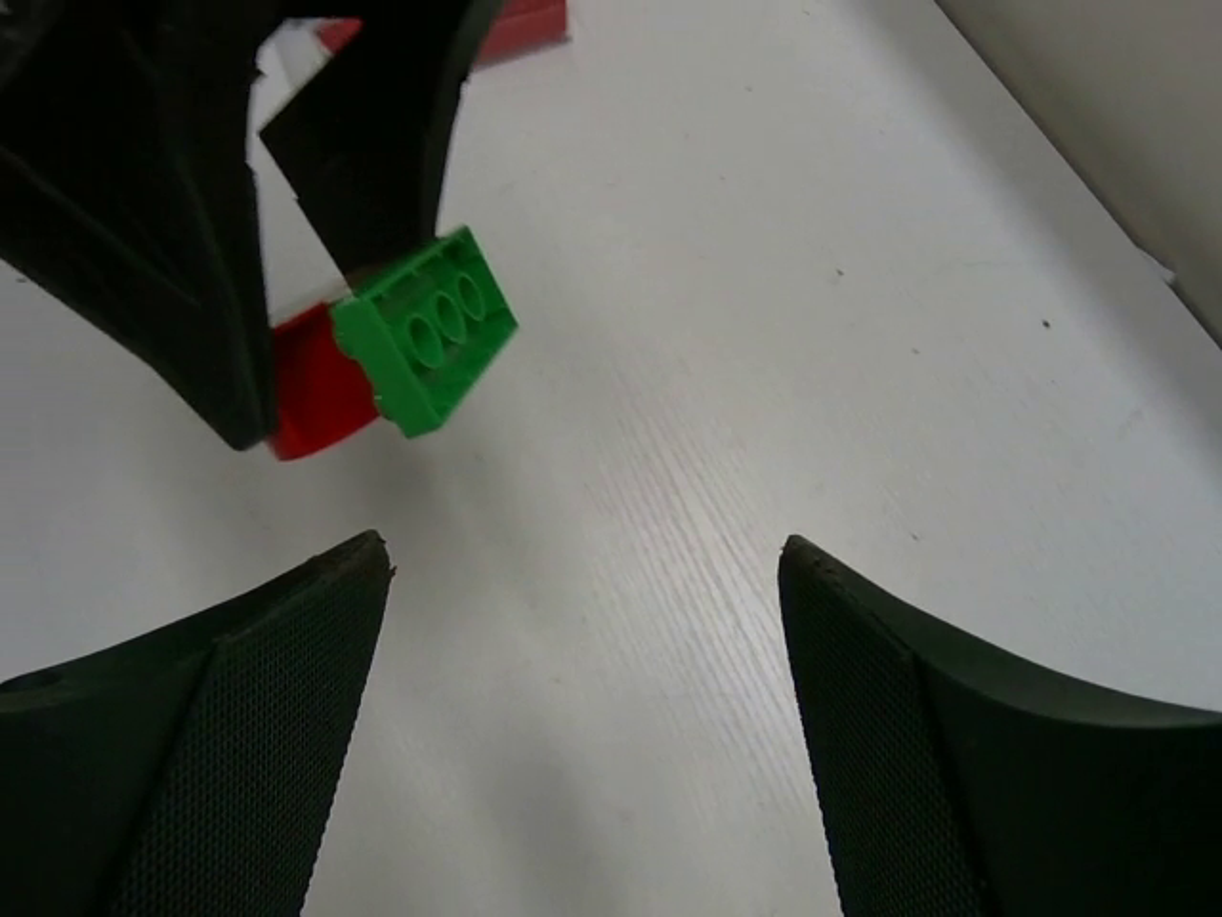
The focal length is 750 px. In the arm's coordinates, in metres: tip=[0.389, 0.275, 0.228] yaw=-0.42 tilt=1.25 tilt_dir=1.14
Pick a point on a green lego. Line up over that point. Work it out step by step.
Green lego: pixel (426, 325)
Where the gripper would land: (582, 668)
Error right in the picture ~ -0.037 m
Error up in the picture ~ 0.053 m
Picture right, in the arm's axes = (cos(yaw), sin(yaw)) = (cos(-0.42), sin(-0.42)) = (0.913, -0.408)
Picture up, in the arm's axes = (-sin(yaw), cos(yaw)) = (0.408, 0.913)
Move = error right * picture right + error up * picture up = -0.037 * (0.913, -0.408) + 0.053 * (0.408, 0.913) = (-0.012, 0.063) m
Target = tip + move = (0.389, 0.275) + (-0.012, 0.063) = (0.377, 0.338) m
Length of the move = sqrt((-0.012)**2 + 0.063**2) = 0.064 m
Lined up before the move (within 0.02 m)? 0.064 >= 0.02, so no
